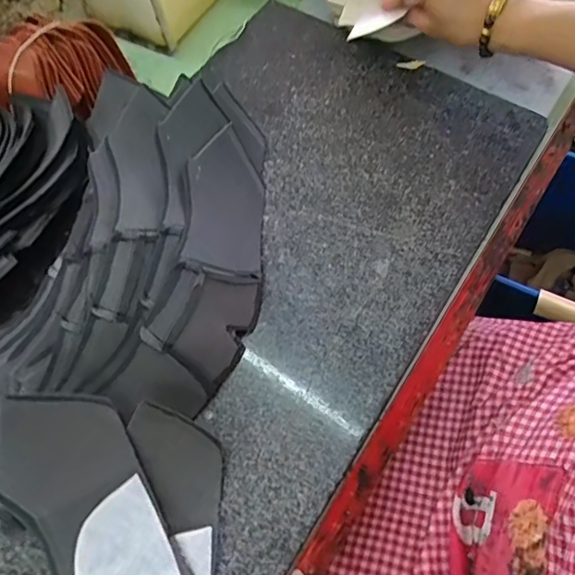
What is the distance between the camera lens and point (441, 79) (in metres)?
0.503

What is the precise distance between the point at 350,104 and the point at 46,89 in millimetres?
290

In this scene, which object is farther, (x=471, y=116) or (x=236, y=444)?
(x=471, y=116)

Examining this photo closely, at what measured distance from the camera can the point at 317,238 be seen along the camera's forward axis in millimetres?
451

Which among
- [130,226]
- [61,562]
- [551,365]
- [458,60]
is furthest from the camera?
[458,60]

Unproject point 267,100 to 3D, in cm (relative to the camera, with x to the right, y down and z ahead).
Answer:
(-1.9, -18.7, 52.0)

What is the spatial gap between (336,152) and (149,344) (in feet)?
0.783

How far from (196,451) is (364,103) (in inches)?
13.50

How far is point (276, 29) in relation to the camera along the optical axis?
551 mm

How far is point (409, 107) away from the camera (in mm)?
491

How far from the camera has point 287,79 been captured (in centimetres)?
52.6

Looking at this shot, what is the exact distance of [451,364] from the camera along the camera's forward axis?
534 millimetres

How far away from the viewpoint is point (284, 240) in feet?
1.495

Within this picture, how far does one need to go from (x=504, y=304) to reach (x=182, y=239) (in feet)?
1.620

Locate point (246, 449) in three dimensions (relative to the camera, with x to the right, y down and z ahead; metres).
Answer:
(-0.028, 0.115, 0.395)

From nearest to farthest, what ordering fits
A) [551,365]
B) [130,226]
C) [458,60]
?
1. [130,226]
2. [551,365]
3. [458,60]

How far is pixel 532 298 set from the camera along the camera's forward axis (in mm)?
710

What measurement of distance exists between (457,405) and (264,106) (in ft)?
1.154

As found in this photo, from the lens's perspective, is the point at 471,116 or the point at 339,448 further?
the point at 471,116

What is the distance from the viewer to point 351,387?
400 mm

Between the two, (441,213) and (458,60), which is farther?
(458,60)

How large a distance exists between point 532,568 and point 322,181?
13.26 inches

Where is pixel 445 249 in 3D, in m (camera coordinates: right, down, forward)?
(0.133, -0.032, 0.432)
